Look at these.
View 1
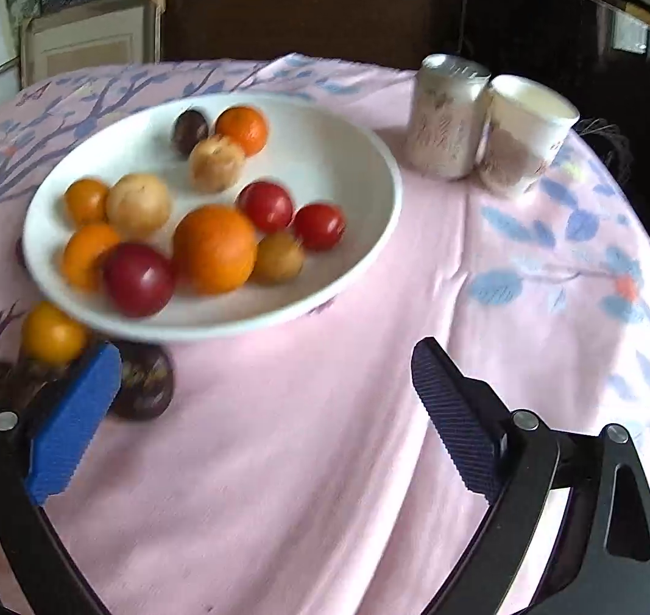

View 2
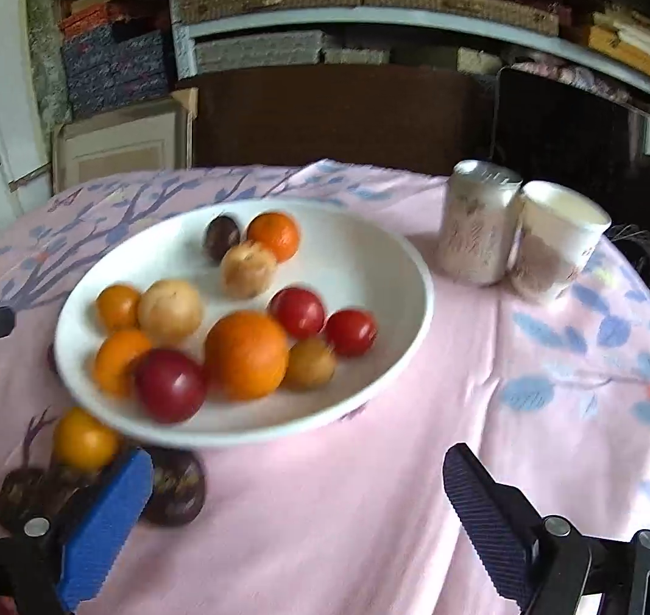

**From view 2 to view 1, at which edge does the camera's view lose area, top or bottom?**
top

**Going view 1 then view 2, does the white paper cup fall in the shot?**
yes

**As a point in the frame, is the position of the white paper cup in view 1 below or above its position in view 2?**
above

